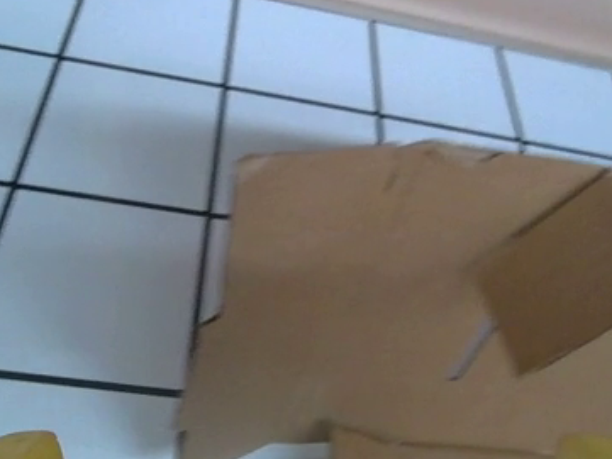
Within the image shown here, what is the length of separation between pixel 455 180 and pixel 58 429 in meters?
0.193

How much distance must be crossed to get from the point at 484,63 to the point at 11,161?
1.083 feet

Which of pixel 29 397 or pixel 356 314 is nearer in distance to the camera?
pixel 356 314

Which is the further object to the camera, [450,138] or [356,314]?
[450,138]

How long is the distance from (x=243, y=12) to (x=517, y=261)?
1.058 feet

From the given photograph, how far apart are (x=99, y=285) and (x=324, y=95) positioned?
194 mm

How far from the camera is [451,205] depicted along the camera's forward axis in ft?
0.637

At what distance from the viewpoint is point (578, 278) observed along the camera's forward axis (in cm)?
18.3

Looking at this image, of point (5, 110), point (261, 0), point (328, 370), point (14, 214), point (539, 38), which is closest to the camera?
point (328, 370)

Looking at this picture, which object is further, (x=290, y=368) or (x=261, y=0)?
(x=261, y=0)

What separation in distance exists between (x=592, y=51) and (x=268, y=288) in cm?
45.4

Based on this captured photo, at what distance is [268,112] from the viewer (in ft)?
1.342

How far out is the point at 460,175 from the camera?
0.186 m

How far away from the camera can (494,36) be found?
515mm

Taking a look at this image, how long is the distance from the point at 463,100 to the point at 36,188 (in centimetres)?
28.2

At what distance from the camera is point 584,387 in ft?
0.883

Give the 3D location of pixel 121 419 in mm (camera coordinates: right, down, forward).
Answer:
(-78, 80, 282)

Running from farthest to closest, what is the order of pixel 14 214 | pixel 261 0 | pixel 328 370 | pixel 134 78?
pixel 261 0 > pixel 134 78 > pixel 14 214 > pixel 328 370

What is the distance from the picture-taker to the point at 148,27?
429mm

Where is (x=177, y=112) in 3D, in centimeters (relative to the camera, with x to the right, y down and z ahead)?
(-7.6, -6.9, 39.2)

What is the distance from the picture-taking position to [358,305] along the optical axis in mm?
224

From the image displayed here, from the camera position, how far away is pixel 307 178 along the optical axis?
7.12 inches

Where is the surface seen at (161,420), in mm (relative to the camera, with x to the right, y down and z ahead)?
(-61, 82, 286)
